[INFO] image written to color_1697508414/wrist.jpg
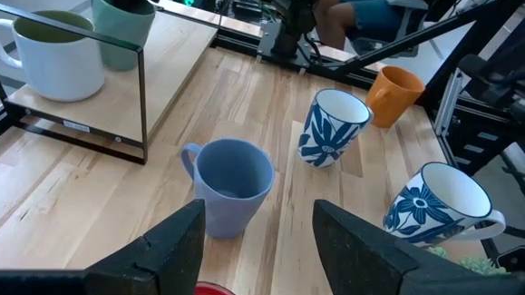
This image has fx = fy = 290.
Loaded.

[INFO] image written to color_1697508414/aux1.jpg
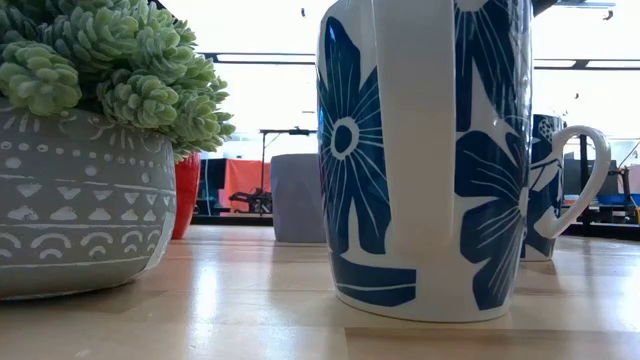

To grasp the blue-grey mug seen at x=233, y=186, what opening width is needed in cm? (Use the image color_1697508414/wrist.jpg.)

The physical width of the blue-grey mug seen at x=233, y=186 comes out to 9 centimeters.

